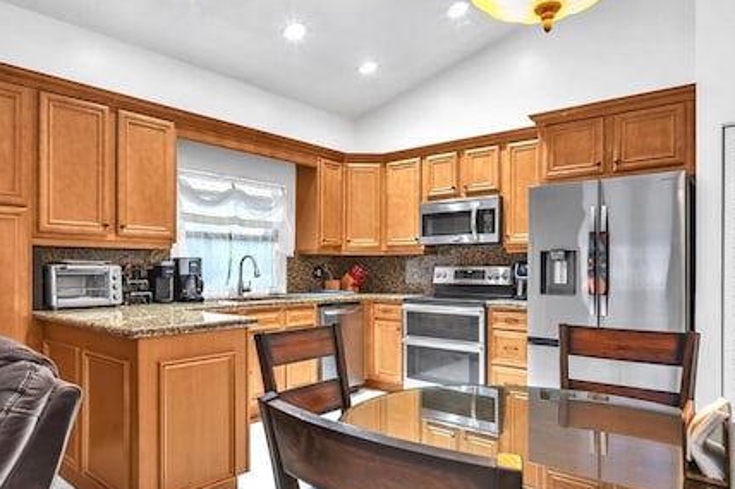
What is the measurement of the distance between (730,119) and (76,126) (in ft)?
12.8

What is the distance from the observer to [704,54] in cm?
338

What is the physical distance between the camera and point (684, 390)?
6.15 ft

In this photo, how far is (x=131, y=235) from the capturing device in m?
3.24

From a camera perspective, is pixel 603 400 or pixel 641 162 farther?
pixel 641 162

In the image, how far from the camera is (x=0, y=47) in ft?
9.47

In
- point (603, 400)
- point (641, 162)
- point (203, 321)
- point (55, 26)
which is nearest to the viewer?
point (603, 400)

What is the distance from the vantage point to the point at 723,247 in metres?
3.26

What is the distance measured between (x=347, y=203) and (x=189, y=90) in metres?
1.90

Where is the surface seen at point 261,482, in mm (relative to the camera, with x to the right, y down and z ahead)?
(-602, 1349, 2732)

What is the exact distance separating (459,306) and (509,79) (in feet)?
6.99

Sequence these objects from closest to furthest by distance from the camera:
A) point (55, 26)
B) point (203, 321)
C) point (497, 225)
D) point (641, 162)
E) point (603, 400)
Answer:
1. point (603, 400)
2. point (203, 321)
3. point (55, 26)
4. point (641, 162)
5. point (497, 225)

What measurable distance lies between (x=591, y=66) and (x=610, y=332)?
10.1 feet

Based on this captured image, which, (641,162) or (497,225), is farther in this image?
(497,225)

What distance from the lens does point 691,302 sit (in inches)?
131

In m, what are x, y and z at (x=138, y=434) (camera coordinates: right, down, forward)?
(-1.02, 0.84, 2.08)

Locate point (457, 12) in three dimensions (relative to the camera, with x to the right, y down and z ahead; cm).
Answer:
(71, -190, 438)

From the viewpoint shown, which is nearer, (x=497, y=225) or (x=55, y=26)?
(x=55, y=26)

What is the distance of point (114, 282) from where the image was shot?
10.4 feet

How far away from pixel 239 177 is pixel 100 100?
1.59m

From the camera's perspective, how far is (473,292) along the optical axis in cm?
471

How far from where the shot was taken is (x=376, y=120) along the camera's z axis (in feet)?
18.5

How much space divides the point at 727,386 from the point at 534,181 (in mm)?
1942
